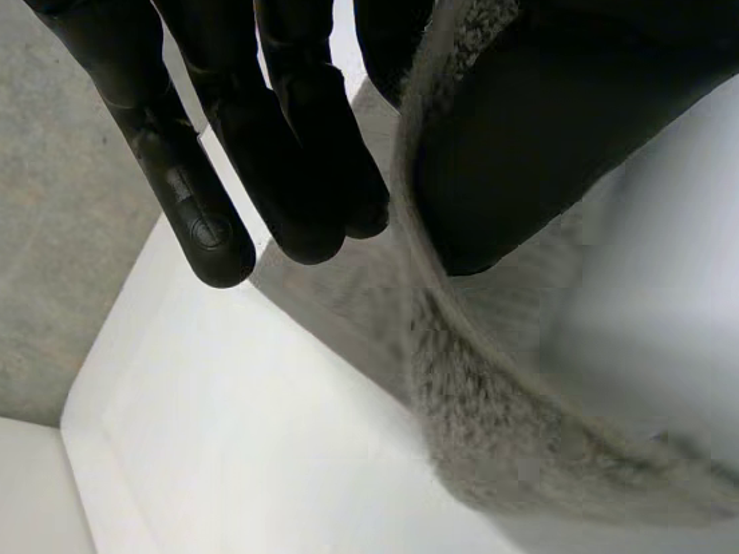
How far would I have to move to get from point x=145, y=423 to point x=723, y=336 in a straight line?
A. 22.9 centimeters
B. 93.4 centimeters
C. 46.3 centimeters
C. 46.3 centimeters
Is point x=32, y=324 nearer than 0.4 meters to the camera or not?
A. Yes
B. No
B. No
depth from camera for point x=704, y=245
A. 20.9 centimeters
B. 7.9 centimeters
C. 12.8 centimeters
A. 20.9 centimeters
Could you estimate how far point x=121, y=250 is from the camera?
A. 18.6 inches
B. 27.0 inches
B. 27.0 inches
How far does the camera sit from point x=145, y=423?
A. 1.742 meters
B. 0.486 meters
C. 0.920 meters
B. 0.486 meters
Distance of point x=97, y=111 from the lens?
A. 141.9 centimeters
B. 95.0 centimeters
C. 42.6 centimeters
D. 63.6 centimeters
D. 63.6 centimeters
